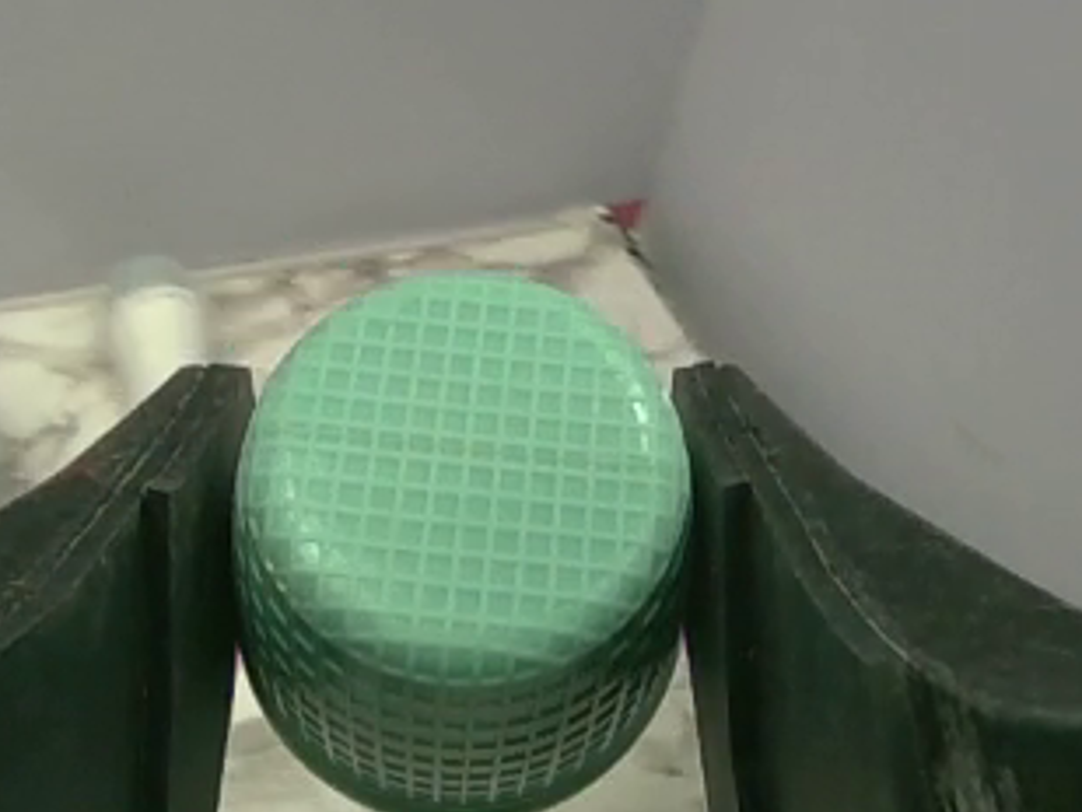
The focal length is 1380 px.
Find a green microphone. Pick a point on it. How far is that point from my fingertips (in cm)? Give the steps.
Where the fingertips would meet: pixel (467, 403), depth ≈ 14.9 cm
Green microphone: pixel (463, 495), depth ≈ 11.3 cm
Forward = object depth − fingertip depth = 11.3 − 14.9 = -3.6 cm
Right of the fingertips ≈ 0.1 cm
Down from the fingertips ≈ 0.3 cm
Distance = √(forward² + right² + down²) = √((-3.6)² + 0.1² + 0.3²) = 3.6 cm
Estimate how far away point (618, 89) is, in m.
0.749
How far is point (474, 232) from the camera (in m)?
0.763
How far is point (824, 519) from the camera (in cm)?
9.6
